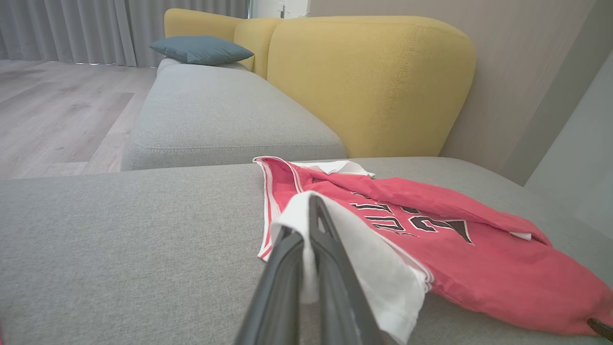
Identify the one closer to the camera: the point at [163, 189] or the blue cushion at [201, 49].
point at [163, 189]
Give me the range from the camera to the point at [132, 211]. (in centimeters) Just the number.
25.0
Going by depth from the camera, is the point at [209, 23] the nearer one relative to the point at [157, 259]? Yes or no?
No
